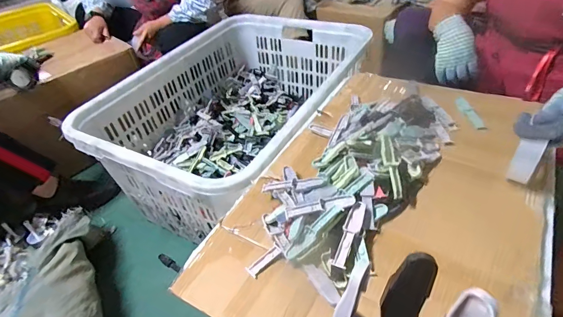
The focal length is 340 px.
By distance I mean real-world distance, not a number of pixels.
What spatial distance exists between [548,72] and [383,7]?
2.829 ft

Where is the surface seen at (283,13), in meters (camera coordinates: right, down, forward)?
(0.011, -0.653, 1.540)

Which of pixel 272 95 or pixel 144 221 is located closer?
pixel 144 221

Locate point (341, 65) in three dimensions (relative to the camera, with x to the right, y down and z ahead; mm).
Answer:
(163, -254, 935)

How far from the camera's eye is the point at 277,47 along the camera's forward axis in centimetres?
135.4

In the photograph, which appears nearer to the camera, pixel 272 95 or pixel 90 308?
pixel 90 308

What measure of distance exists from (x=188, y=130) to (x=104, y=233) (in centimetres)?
41.3

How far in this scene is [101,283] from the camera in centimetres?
91.5

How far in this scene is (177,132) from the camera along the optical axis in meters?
1.134

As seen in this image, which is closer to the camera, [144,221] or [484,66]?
[484,66]

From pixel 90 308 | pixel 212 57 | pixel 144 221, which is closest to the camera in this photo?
pixel 90 308

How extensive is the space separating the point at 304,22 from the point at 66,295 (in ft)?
3.587

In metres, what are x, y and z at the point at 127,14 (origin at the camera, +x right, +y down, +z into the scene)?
(-0.654, -0.614, 1.457)

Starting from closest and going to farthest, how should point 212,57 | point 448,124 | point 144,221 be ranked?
1. point 448,124
2. point 144,221
3. point 212,57

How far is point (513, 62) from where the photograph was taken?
2.942 feet

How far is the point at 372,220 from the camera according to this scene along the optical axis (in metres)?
0.511

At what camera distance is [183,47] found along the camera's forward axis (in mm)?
1171

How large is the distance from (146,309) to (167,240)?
0.213 m

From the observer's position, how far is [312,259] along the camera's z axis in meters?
0.474

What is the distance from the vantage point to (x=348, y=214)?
0.506 m

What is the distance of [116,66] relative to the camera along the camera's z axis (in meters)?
1.263

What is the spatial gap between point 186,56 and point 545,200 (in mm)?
1068

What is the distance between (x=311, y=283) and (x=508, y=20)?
85.5cm
